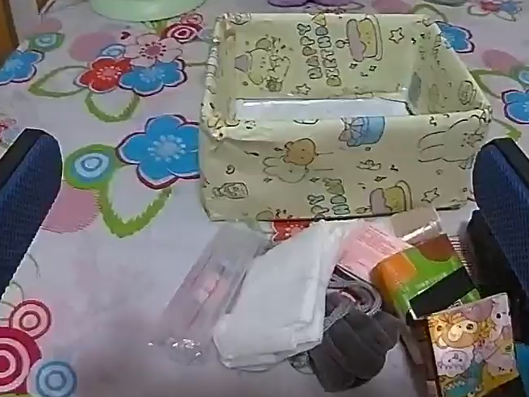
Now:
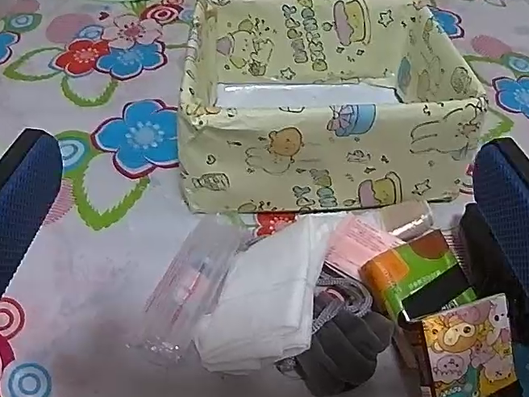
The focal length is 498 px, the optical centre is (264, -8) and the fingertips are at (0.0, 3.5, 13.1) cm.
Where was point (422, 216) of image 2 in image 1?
[431, 223]
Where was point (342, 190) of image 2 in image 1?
[354, 198]
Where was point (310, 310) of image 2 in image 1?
[322, 307]
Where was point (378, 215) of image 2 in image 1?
[389, 221]
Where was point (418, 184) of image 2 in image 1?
[427, 192]
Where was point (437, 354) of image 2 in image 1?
[442, 349]
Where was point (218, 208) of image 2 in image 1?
[237, 215]
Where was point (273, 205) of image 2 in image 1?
[289, 213]
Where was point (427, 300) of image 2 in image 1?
[434, 300]
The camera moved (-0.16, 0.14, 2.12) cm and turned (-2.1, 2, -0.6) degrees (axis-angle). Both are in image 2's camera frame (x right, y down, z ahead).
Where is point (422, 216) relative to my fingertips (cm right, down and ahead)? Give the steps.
Same point in image 1: (431, 223)
Lens distortion: too large to triangulate
Depth ≈ 29.8 cm
Right of the camera ≈ 10.6 cm
Down from the camera ≈ 15.1 cm
Offset = (right, down, depth) − fingertips = (10.6, 15.1, 29.8) − (0.0, 3.5, 13.1) = (10.6, 11.6, 16.7) cm
Between the fingers? no
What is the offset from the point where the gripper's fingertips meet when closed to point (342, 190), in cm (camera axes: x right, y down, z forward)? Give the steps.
Same point in image 1: (354, 198)
Lens distortion: too large to triangulate
Depth ≈ 31.3 cm
Right of the camera ≈ 5.2 cm
Down from the camera ≈ 13.4 cm
Offset = (right, down, depth) − fingertips = (5.2, 13.4, 31.3) − (0.0, 3.5, 13.1) = (5.2, 9.9, 18.2) cm
Between the fingers? no
